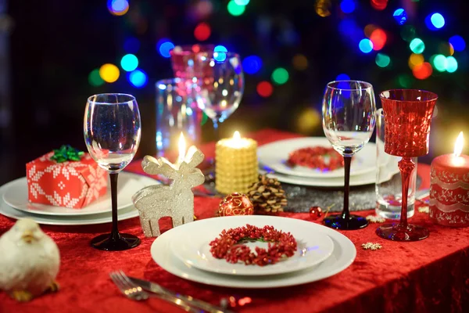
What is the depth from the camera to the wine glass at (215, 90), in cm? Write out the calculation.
Edges: (204, 52), (216, 140)
Real span parallel to the image plane: about 25.3 cm
Span in pixels = sqrt((216 - 204)^2 + (140 - 52)^2) = 89 px
Focal length: about 620 px
Depth = focal length * real span / span in pixels = 620 * 25.3 / 89 = 176.2 cm
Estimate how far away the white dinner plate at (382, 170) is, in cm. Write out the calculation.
Edges: (260, 170), (397, 161)
Real span parallel to the image plane: about 36.7 cm
Span in pixels = sqrt((397 - 260)^2 + (170 - 161)^2) = 137 px
Depth = focal length * real span / span in pixels = 620 * 36.7 / 137 = 166.1 cm
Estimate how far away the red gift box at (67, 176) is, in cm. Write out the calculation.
Edges: (26, 180), (108, 180)
Real span parallel to the image plane: about 18.9 cm
Span in pixels = 108 - 26 = 82 px
Depth = focal length * real span / span in pixels = 620 * 18.9 / 82 = 142.9 cm
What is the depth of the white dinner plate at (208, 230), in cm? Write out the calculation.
Edges: (169, 244), (334, 244)
Real span parallel to the image plane: about 30.3 cm
Span in pixels = 334 - 169 = 165 px
Depth = focal length * real span / span in pixels = 620 * 30.3 / 165 = 113.9 cm
